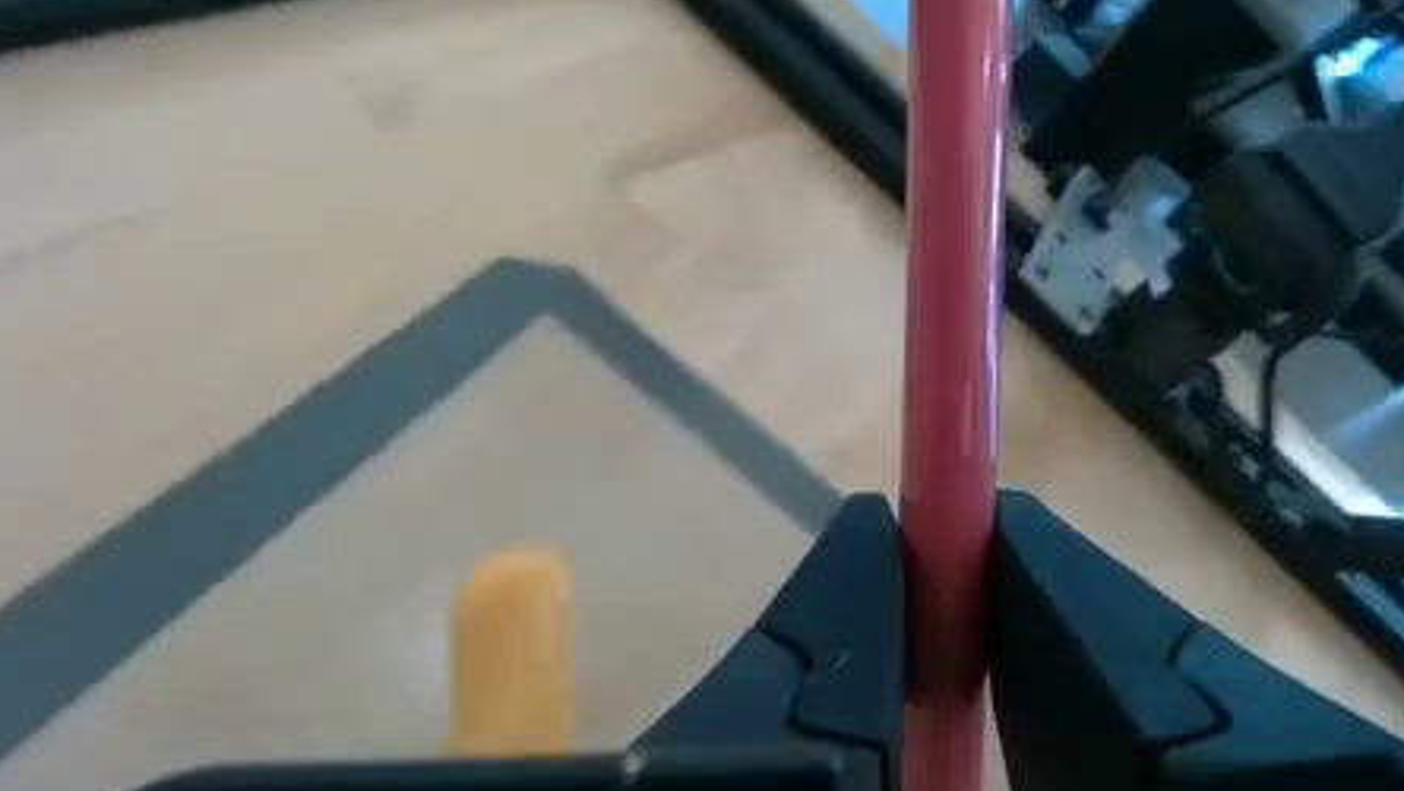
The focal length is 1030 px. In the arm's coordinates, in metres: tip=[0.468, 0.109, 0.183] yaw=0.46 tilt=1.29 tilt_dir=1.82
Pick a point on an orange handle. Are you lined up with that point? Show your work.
Orange handle: at (517, 650)
Where the gripper would land, going straight down: below the picture
Error right in the picture ≈ -0.021 m
Error up in the picture ≈ 0.014 m
Picture right, in the arm's axes = (cos(yaw), sin(yaw)) = (cos(0.46), sin(0.46)) = (0.896, 0.444)
Picture up, in the arm's axes = (-sin(yaw), cos(yaw)) = (-0.444, 0.896)
Move = error right × picture right + error up × picture up = -0.021 × (0.896, 0.444) + 0.014 × (-0.444, 0.896) = (-0.025, 0.003) m
Goal = tip + move = (0.468, 0.109) + (-0.025, 0.003) = (0.443, 0.112) m
Length of the move = √((-0.025)² + 0.003²) = 0.025 m
Lined up (within 0.02 m)? 0.025 ≥ 0.02, so no
